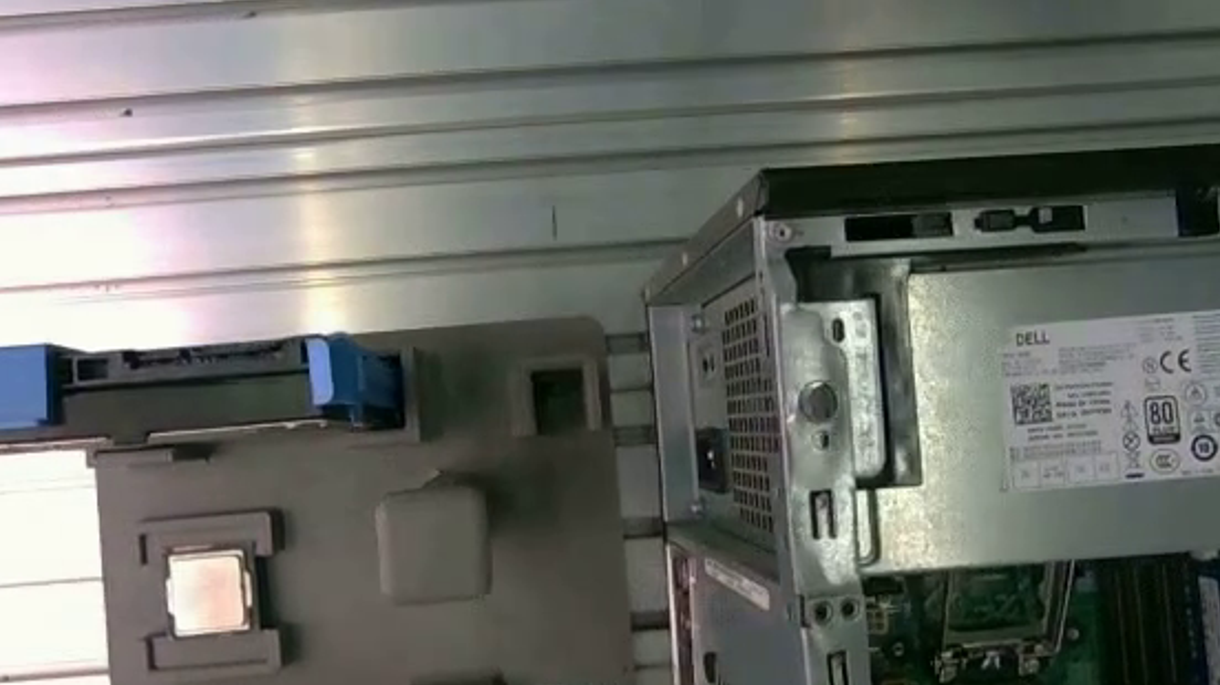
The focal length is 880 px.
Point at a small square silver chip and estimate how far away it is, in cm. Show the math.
Position in the image: (208, 582)
Endpoints: (166, 594), (250, 589)
Size in pixels = √((250 - 166)² + (594 - 589)²) = 84 px
True size ≈ 3.4 cm
Distance = focal length × true size / size in pixels = 880 × 3.4 / 84 = 35.6 cm
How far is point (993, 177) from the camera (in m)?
0.213
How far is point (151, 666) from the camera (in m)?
0.353
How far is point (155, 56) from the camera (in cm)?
38.3
